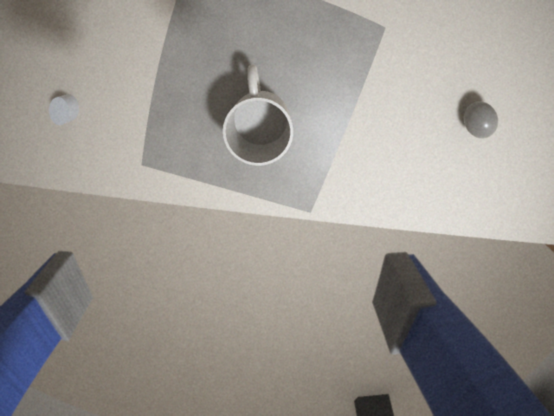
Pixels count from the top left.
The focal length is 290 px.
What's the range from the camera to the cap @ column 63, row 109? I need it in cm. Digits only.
32.9
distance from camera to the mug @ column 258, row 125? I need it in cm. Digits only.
37.7
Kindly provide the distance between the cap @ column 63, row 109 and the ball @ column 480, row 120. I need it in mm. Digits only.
610
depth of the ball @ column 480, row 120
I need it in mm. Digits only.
321
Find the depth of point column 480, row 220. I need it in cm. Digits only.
46.2
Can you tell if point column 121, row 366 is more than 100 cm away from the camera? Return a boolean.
true
